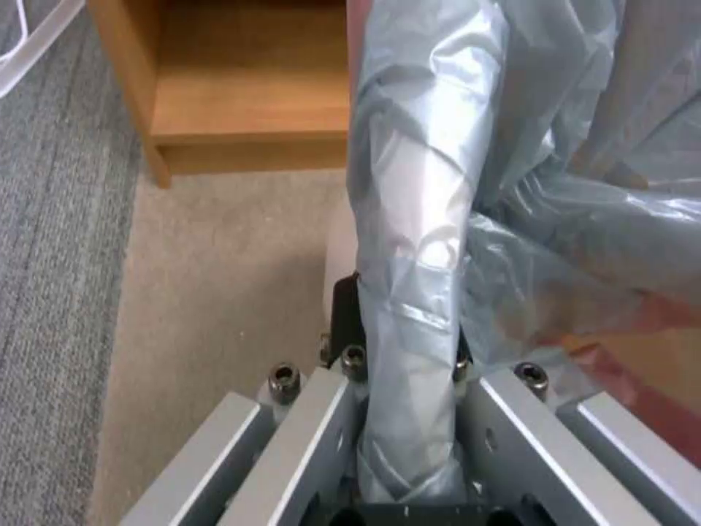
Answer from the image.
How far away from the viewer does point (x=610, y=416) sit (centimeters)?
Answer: about 7.8 centimetres
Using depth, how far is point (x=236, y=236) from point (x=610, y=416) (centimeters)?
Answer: about 42.6 centimetres
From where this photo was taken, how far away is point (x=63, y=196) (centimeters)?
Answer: about 44.4 centimetres
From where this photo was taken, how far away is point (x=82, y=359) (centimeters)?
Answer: about 37.8 centimetres
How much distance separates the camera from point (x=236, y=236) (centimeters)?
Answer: about 45.1 centimetres
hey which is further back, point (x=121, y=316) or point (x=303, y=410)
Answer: point (x=121, y=316)
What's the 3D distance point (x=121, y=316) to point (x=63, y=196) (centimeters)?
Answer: about 15.5 centimetres
